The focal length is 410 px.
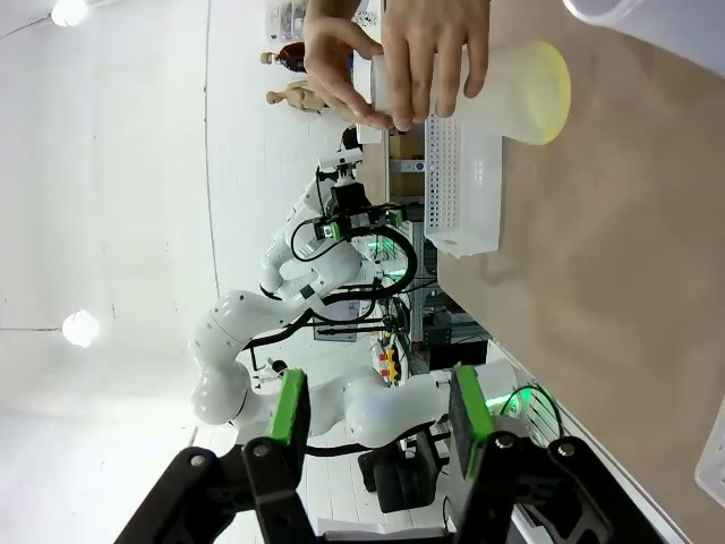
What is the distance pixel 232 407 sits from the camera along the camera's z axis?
79.2 centimetres

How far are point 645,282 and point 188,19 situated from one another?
4.852 m

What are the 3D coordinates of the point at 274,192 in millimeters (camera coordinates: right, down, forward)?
(-973, -940, 4323)

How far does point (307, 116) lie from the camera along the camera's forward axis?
4275mm

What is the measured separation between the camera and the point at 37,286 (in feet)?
11.838

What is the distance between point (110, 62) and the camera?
11.298ft

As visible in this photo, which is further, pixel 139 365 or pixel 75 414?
pixel 139 365

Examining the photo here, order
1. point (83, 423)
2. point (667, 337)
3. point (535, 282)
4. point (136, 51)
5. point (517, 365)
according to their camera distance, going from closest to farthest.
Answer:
1. point (667, 337)
2. point (535, 282)
3. point (517, 365)
4. point (83, 423)
5. point (136, 51)

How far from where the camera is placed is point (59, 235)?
3.627 m

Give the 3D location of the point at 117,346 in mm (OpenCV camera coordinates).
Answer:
(-2785, 756, 4023)

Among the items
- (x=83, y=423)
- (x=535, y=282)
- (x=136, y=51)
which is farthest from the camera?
(x=136, y=51)

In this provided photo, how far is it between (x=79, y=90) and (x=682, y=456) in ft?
16.838

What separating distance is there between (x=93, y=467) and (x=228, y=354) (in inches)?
106.69

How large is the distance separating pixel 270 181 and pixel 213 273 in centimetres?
116.4

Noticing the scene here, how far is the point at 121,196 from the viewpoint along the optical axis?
12.468 ft

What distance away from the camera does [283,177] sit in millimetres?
4326

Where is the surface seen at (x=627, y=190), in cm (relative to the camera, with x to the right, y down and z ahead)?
(26.3, -8.8, 34.9)

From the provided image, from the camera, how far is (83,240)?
3734 mm

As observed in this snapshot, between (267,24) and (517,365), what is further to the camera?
(267,24)

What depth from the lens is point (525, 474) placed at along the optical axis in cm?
10.3

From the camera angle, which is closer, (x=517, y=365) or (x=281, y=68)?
(x=517, y=365)

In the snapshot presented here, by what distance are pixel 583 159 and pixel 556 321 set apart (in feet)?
0.693

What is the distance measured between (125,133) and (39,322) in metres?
2.366
